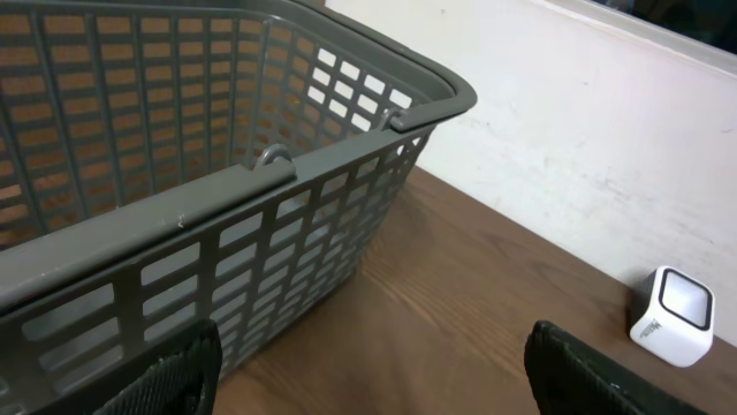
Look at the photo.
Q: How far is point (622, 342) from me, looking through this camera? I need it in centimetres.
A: 54.1cm from the camera.
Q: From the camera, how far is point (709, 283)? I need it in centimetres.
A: The depth is 59.6cm.
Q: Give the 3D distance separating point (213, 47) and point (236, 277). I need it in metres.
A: Close to 0.310m.
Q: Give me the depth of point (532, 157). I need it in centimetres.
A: I'd say 66.9cm.
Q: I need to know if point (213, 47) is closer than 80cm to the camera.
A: Yes.
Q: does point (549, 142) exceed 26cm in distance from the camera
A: Yes.
